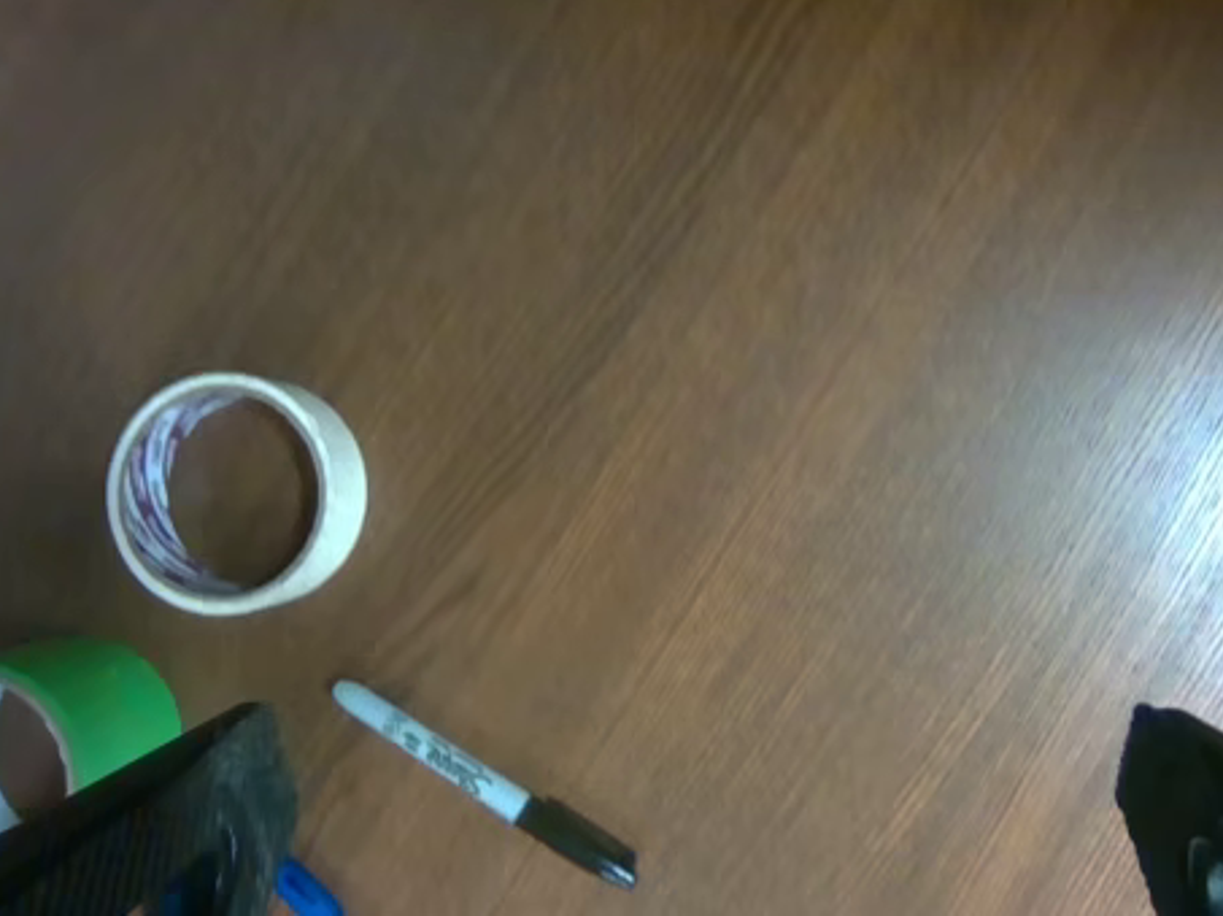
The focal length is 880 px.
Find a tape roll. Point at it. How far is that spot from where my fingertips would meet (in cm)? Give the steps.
Where the fingertips would meet: at (711, 749), depth ≈ 9.5 cm
Tape roll: at (184, 582), depth ≈ 33.2 cm
Forward = object depth − fingertip depth = 33.2 − 9.5 = 23.7 cm
Right of the fingertips ≈ -20.2 cm
Down from the fingertips ≈ 2.4 cm
Straight-line distance = √(forward² + right² + down²) = √(23.7² + (-20.2)² + 2.4²) = 31.2 cm
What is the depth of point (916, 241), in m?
0.336
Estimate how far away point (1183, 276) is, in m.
0.329
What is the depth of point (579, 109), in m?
0.347
